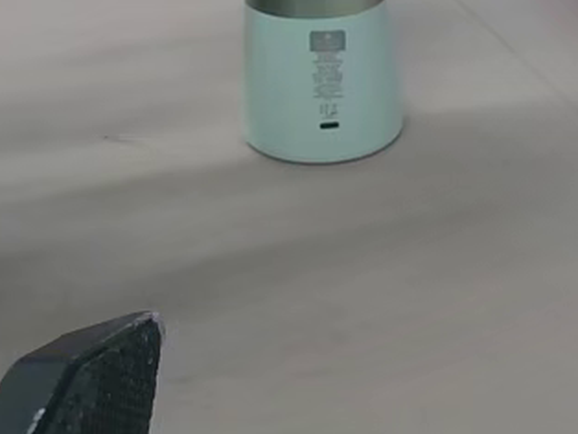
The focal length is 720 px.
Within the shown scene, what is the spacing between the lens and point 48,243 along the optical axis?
0.35 m

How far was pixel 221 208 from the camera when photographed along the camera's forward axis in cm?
36.7

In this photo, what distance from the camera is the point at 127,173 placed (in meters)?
0.40

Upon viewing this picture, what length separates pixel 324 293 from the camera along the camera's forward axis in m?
0.31

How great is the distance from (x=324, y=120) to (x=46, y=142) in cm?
16.5

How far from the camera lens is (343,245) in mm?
337

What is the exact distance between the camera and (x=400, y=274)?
31.5cm

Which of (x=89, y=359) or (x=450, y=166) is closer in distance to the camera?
(x=89, y=359)

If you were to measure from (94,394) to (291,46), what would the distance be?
0.30m

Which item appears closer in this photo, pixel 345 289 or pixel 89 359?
pixel 89 359

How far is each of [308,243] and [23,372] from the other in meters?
0.27

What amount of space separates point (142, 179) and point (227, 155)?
0.158 feet

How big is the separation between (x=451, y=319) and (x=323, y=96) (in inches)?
5.49

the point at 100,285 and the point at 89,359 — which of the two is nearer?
the point at 89,359

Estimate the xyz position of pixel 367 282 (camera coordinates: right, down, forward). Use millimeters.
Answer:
(34, 28, 313)

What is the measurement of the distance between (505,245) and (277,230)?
0.353 ft

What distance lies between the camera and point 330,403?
0.26 metres

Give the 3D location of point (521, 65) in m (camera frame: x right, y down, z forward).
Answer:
(0.160, -0.104, 0.491)

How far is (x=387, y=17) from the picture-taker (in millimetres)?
384

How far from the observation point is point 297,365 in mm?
273

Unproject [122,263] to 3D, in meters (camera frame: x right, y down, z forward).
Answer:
(-0.074, 0.021, 0.333)
